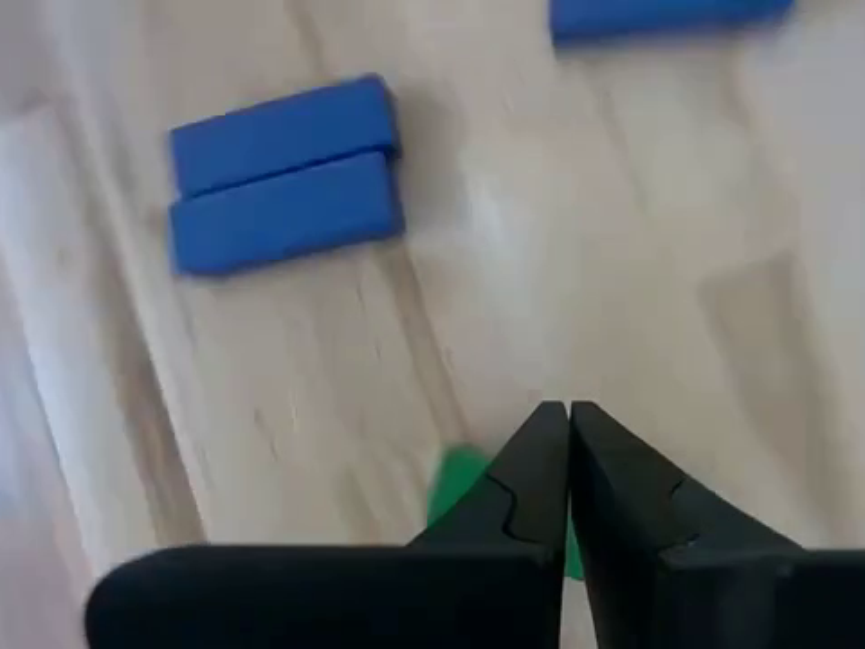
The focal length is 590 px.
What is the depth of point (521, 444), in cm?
8.5
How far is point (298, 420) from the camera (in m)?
0.195
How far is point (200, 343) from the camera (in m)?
0.200
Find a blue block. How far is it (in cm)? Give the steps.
Location: (323, 125)
Opposite edges: (173, 158), (392, 113)
Size in the image = sqrt((392 - 173)^2 + (158 - 113)^2) = 224 px
Actual size: about 7.5 cm
Depth = focal length * actual size / size in the image = 590 * 7.5 / 224 = 19.8 cm
